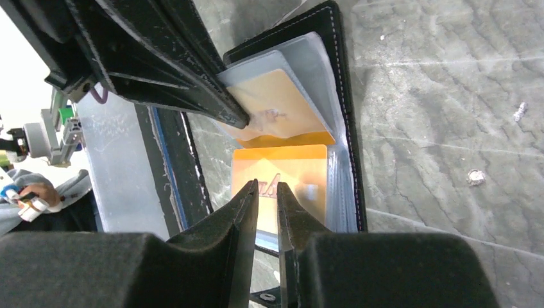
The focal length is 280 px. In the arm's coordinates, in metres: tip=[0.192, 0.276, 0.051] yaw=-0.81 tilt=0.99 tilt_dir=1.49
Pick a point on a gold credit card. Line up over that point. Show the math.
Gold credit card: at (293, 165)
Where the gripper would land: (294, 179)
Gap right in the picture ~ -0.002 m
Gap up in the picture ~ 0.008 m
Picture right, in the arm's axes = (cos(yaw), sin(yaw)) = (cos(-0.81), sin(-0.81)) = (0.689, -0.724)
Picture up, in the arm's axes = (-sin(yaw), cos(yaw)) = (0.724, 0.689)
Move = gap right * picture right + gap up * picture up = -0.002 * (0.689, -0.724) + 0.008 * (0.724, 0.689) = (0.004, 0.007) m
Target = tip + move = (0.192, 0.276) + (0.004, 0.007) = (0.196, 0.283) m
Distance to move = sqrt(0.004**2 + 0.007**2) = 0.008 m
Lined up to begin with (within 0.02 m)? 0.008 < 0.02, so yes
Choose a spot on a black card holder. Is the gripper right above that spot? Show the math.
Black card holder: at (320, 20)
Where the gripper would land: (294, 179)
Gap right in the picture ~ 0.008 m
Gap up in the picture ~ 0.087 m
Picture right, in the arm's axes = (cos(yaw), sin(yaw)) = (cos(-0.81), sin(-0.81)) = (0.689, -0.724)
Picture up, in the arm's axes = (-sin(yaw), cos(yaw)) = (0.724, 0.689)
Move = gap right * picture right + gap up * picture up = 0.008 * (0.689, -0.724) + 0.087 * (0.724, 0.689) = (0.068, 0.054) m
Target = tip + move = (0.192, 0.276) + (0.068, 0.054) = (0.260, 0.330) m
Distance to move = sqrt(0.068**2 + 0.054**2) = 0.087 m
Lined up (within 0.02 m)? 0.087 >= 0.02, so no
